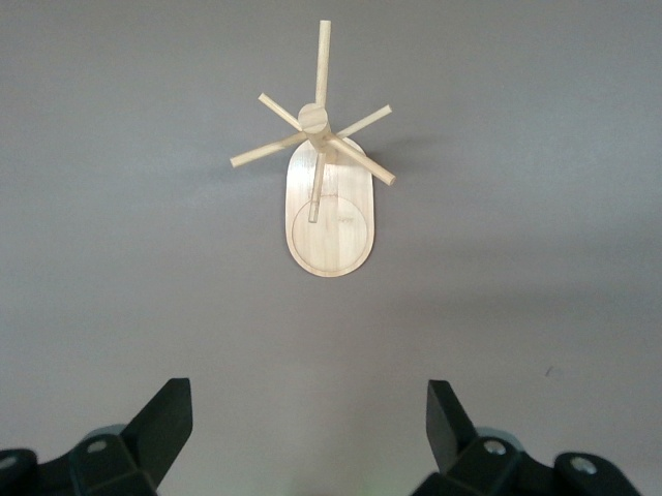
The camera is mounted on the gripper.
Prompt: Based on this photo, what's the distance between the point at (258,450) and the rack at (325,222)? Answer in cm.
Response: 41.0 cm

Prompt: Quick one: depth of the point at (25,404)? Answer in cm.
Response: 68.9 cm

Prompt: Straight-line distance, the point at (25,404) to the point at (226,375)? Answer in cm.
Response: 35.8 cm

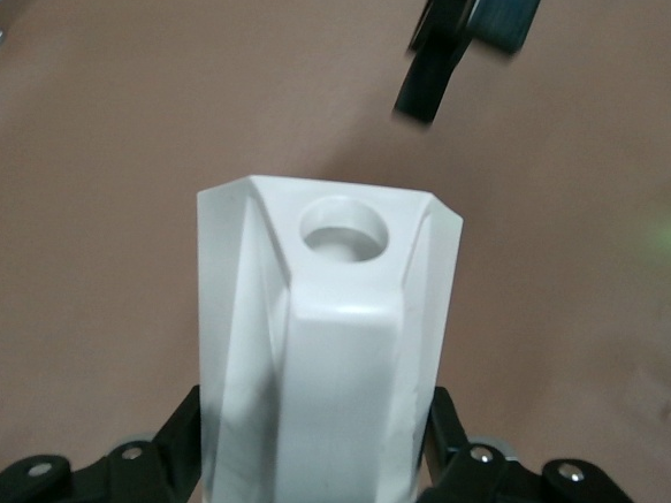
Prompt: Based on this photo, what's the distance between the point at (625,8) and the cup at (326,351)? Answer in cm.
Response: 90.4 cm

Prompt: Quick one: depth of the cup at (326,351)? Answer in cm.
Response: 10.3 cm

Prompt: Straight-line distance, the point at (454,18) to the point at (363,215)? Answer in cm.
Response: 25.4 cm

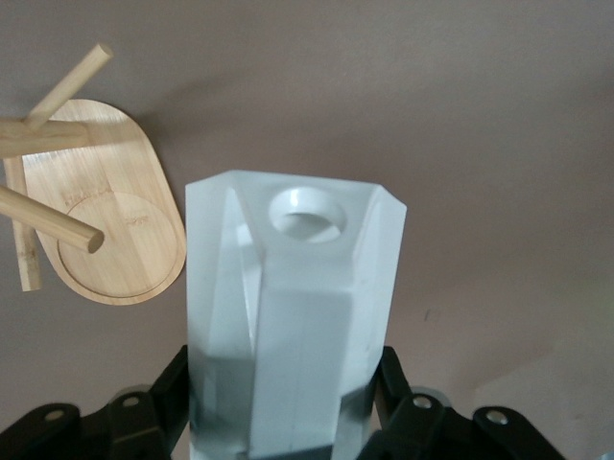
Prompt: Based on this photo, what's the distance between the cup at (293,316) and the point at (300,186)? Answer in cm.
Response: 4.4 cm

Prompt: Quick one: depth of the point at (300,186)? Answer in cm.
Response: 12.2 cm

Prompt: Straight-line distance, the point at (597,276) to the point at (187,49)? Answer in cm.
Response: 72.5 cm

